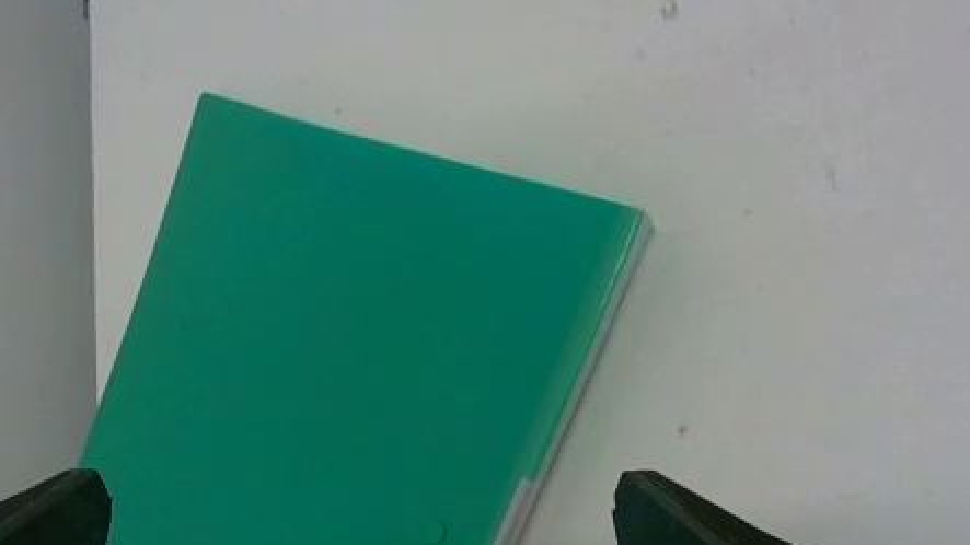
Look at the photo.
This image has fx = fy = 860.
my fingertips and the green plastic folder located at 364,338, less than 40 cm apart?
yes

